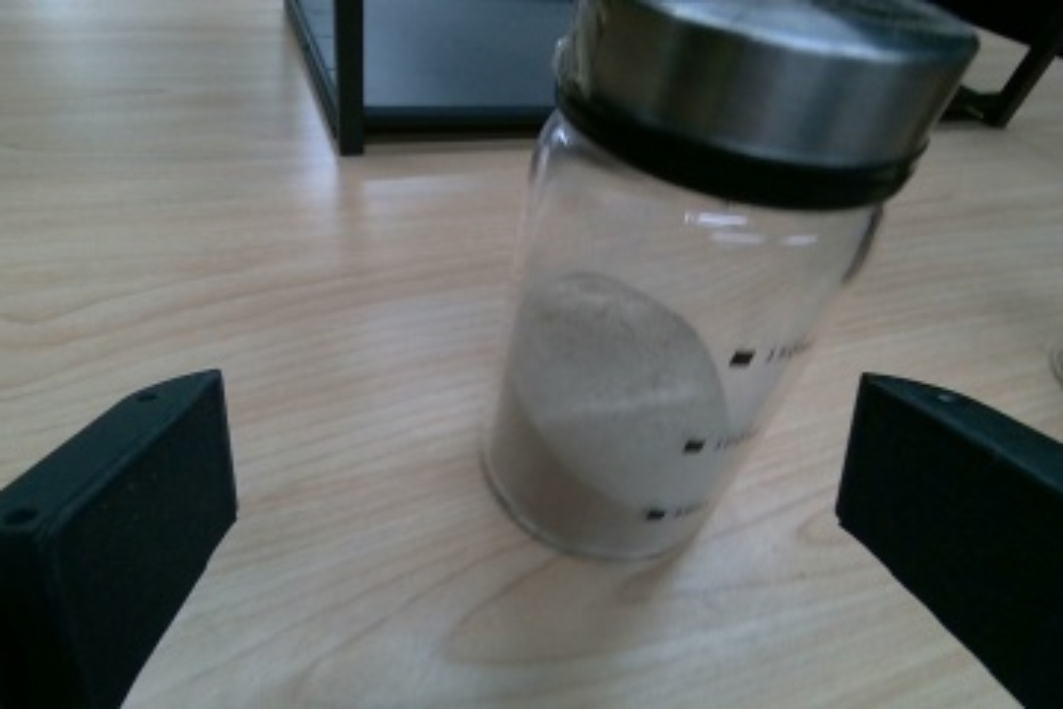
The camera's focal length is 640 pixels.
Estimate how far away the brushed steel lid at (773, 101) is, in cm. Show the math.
Physical span ≈ 5.1 cm
Opposite edges: (559, 101), (946, 101)
Apparent span = 946 - 559 = 387 px
Distance from the camera = focal length × physical span / apparent span = 640 × 5.1 / 387 = 8.4 cm
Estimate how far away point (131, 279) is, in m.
0.194
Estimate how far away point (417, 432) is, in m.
0.163
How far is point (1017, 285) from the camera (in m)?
0.250
